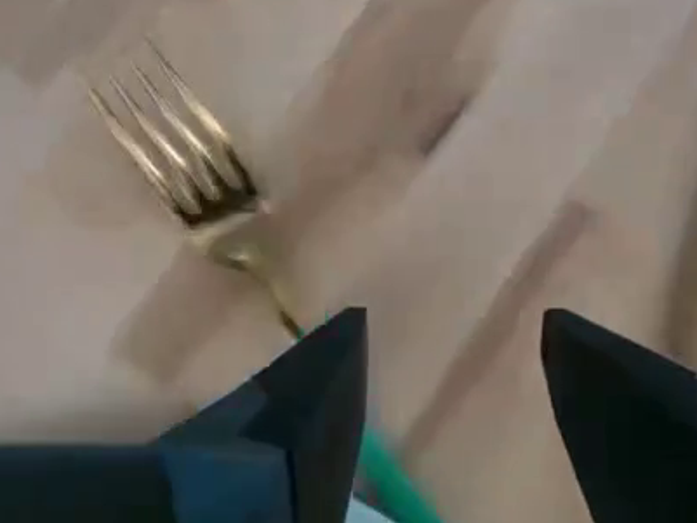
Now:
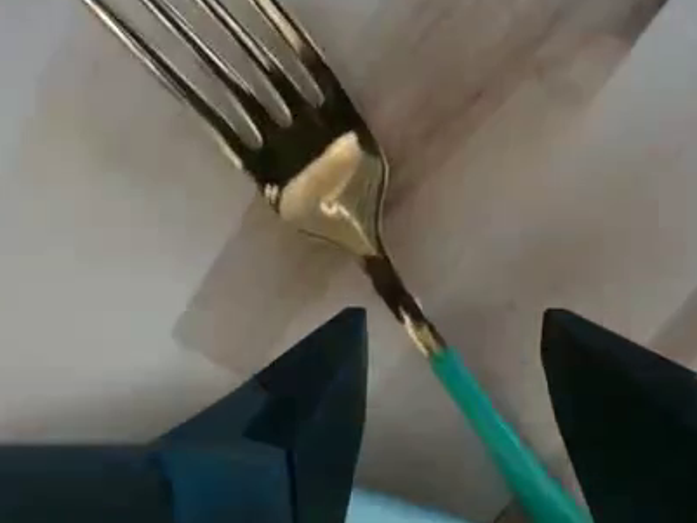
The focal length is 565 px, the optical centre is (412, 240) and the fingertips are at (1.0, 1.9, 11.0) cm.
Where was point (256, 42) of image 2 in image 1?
[198, 144]
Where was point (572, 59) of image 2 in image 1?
[391, 165]
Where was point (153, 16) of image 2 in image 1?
[136, 123]
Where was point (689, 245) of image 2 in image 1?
[472, 287]
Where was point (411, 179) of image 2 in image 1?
[295, 236]
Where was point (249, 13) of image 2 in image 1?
[196, 126]
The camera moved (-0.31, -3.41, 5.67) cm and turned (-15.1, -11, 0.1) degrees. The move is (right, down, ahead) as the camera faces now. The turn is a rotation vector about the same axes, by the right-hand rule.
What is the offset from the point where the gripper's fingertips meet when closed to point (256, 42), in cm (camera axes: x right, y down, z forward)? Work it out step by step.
Same point in image 1: (198, 144)
Lens distortion: small
Corrected for the turn = (198, 144) rotated by (15.1, 11, -0.1) degrees = (303, -10)
Disparity in y = -10 - 42 = -52 px
Pixels from centre = -10 - 240 = -250 px
Depth = (focal length × move down - pixels from centre × move ahead) / disparity = (565 × (-3.41) - (-250) × 5.67) / (-52) = (-1926.65 - (-1417.5)) / (-52) = -509.15 / (-52) = 9.8 cm
Right of the camera = (x - centre x) × depth / focal length = (256 - 412) × 9.8 / 565 = -2.7 cm
Down from the camera = (y - centre y) × depth / focal length = (42 - 240) × 9.8 / 565 = -3.4 cm
From the fingertips = (right, down, depth) - fingertips = (-2.7, -3.4, 9.8) - (1.0, 1.9, 11.0) = (-3.7, -5.3, -1.2) cm
Between the fingers? no
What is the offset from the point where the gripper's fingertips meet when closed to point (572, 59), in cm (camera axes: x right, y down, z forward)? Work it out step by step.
Same point in image 1: (391, 165)
Lens distortion: small
Corrected for the turn = (391, 165) rotated by (15.1, 11, -0.1) degrees = (503, 2)
Disparity in x = 503 - 572 = -69 px
Pixels from centre = 503 - 412 = 91 px
Depth = (focal length × move right - pixels from centre × move ahead) / disparity = (565 × (-0.31) - 91 × 5.67) / (-69) = (-175.15 - 515.97) / (-69) = -691.12 / (-69) = 10.0 cm
Right of the camera = (x - centre x) × depth / focal length = (572 - 412) × 10.0 / 565 = 2.8 cm
Down from the camera = (y - centre y) × depth / focal length = (59 - 240) × 10.0 / 565 = -3.2 cm
From the fingertips = (right, down, depth) - fingertips = (2.8, -3.2, 10.0) - (1.0, 1.9, 11.0) = (1.8, -5.1, -1.0) cm
Between the fingers? no
